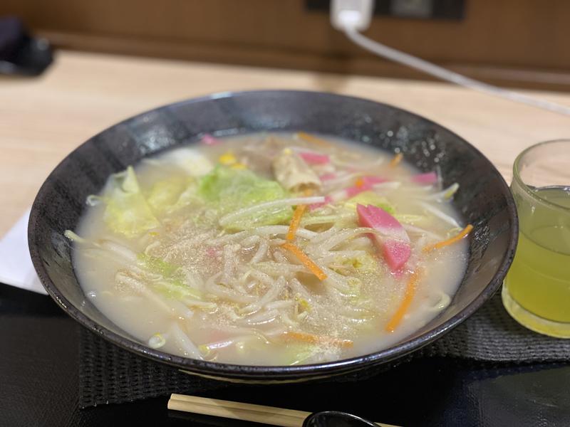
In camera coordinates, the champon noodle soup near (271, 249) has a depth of 41.4 cm.
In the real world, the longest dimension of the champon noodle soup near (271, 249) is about 18.6 cm.
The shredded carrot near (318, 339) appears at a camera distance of 37.3 cm.
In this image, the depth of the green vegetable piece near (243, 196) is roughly 44.6 cm.
